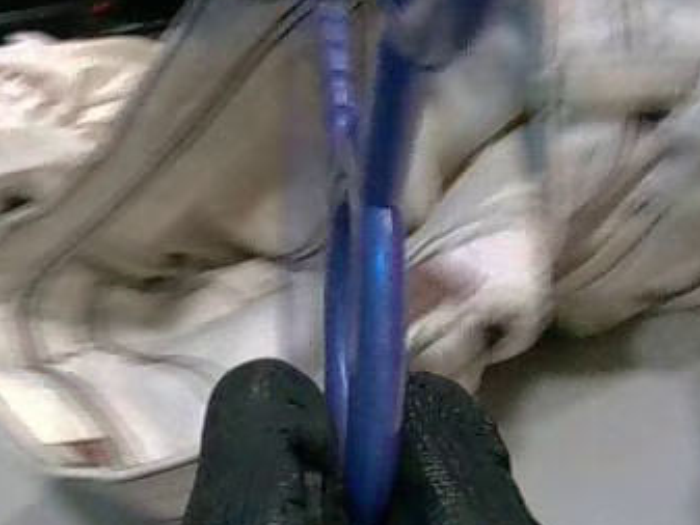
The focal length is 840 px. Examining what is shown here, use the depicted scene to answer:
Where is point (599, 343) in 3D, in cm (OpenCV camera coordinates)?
(10.9, 3.7, 38.2)

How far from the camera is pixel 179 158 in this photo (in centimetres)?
30.6

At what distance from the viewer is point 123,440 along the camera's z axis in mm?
255

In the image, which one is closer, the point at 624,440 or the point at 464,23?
the point at 464,23

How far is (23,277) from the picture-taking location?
0.963 feet

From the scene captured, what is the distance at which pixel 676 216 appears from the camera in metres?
0.304

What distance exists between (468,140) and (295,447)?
246 mm

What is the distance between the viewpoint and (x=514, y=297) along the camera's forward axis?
0.847 ft

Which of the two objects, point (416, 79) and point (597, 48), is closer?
point (416, 79)

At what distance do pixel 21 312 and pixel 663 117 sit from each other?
231mm

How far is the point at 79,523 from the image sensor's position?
265 mm

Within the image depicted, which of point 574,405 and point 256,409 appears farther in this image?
point 574,405

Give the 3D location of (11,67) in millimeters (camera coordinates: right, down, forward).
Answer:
(-244, -140, 596)

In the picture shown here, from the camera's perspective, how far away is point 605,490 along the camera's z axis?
0.963 ft

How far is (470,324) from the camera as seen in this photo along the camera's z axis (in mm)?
251

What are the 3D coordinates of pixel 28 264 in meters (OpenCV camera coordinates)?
(-0.116, 0.001, 0.294)

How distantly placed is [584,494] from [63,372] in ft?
0.606

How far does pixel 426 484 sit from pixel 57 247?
0.257 meters

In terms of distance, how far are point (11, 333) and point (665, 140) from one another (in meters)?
0.233

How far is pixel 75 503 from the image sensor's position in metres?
0.273
